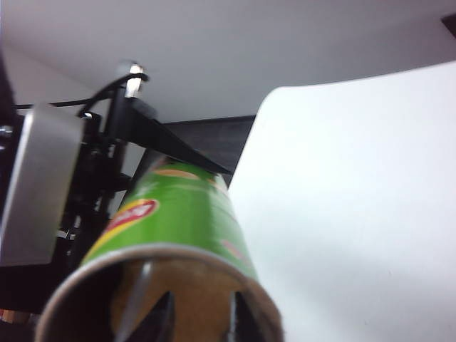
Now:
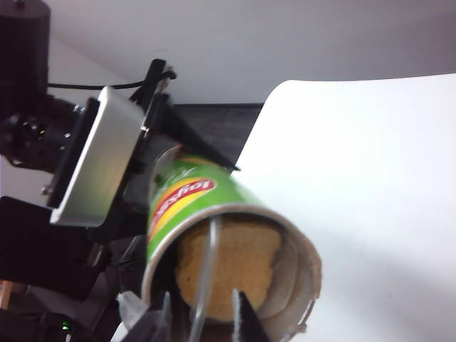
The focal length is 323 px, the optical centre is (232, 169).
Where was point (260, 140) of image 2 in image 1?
[258, 145]
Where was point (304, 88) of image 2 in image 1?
[296, 94]
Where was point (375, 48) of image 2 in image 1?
[359, 54]
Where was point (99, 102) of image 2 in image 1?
moved
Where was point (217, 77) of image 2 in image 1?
[209, 92]
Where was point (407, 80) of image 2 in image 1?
[391, 78]
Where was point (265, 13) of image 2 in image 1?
[252, 29]
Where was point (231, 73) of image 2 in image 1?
[223, 88]
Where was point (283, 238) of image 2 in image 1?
moved
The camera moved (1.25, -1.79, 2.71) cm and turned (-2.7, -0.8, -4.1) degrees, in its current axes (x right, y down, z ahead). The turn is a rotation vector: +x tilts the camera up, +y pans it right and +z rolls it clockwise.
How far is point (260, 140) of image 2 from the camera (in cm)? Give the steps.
Same point in image 1: (258, 145)
Lens distortion: small
With the camera's turn undone = (258, 145) rotated by (2.7, 0.8, 4.1) degrees = (265, 132)
Shift in y = 132 - 140 = -8 px, too small to triangulate
Estimated depth ~ 65.3 cm
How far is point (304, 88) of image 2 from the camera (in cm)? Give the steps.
Same point in image 1: (296, 94)
Lens distortion: small
With the camera's turn undone = (296, 94) rotated by (2.7, 0.8, 4.1) degrees = (307, 83)
Shift in y = 83 - 88 = -5 px, too small to triangulate
Estimated depth ~ 61.3 cm
